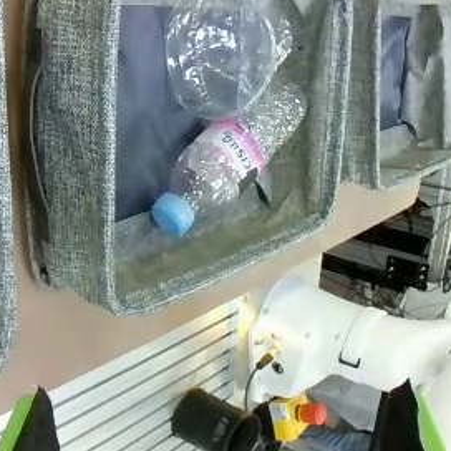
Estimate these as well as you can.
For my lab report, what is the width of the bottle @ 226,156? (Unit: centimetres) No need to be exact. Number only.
5

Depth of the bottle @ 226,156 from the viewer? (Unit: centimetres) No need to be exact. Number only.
45

